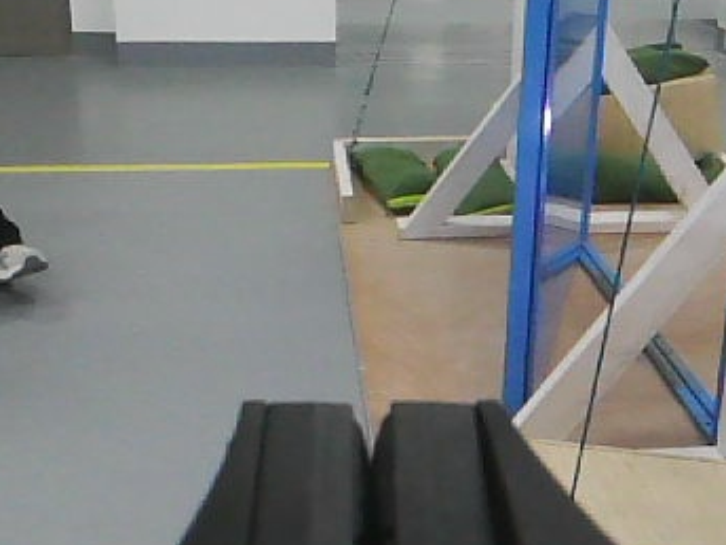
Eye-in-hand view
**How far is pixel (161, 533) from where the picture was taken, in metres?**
1.689 metres

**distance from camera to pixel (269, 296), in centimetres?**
249.9 centimetres

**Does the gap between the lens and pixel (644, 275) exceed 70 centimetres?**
Yes

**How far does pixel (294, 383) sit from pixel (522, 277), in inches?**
22.8 inches

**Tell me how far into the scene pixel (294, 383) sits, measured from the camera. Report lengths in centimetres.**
212.7 centimetres

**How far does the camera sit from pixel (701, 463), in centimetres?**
132.8 centimetres

